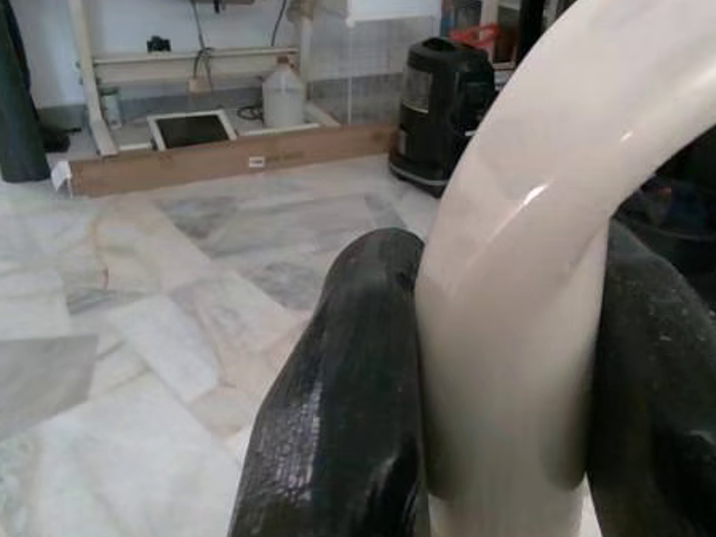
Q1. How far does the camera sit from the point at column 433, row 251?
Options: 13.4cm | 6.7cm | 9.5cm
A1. 6.7cm

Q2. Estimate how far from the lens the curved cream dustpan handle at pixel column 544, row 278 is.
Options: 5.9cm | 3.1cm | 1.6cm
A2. 5.9cm

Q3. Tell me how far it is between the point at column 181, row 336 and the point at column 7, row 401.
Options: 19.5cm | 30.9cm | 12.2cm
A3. 30.9cm

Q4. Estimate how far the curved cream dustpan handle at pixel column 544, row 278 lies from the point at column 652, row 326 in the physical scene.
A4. 1.2cm

